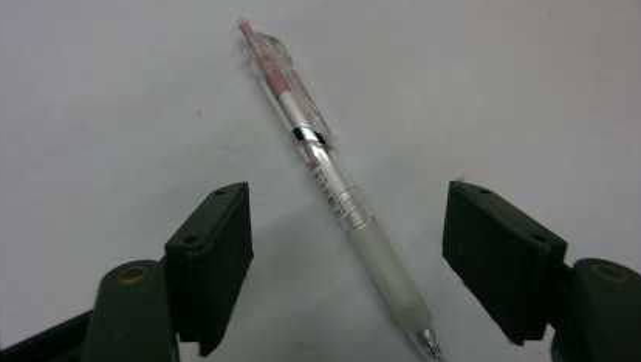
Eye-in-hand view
The depth of the surface at [406, 268] minus the depth of the surface at [452, 260] comes out to 29 mm.
Measured in 3D, the distance from the surface at [291, 175] to the surface at [452, 260] is 65 mm.
The z-distance from the camera to the surface at [82, 187] is 129 mm.
